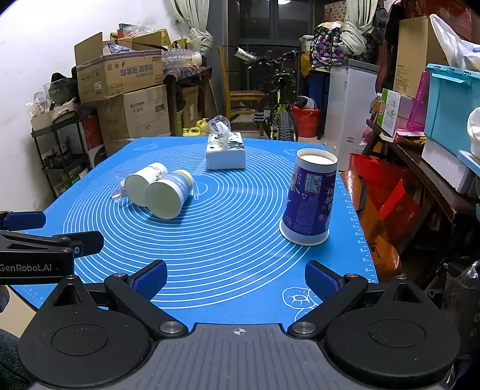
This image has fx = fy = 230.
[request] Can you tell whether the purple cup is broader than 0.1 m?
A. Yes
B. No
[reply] B. No
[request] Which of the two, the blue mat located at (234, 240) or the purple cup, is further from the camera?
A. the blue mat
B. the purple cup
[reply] A. the blue mat
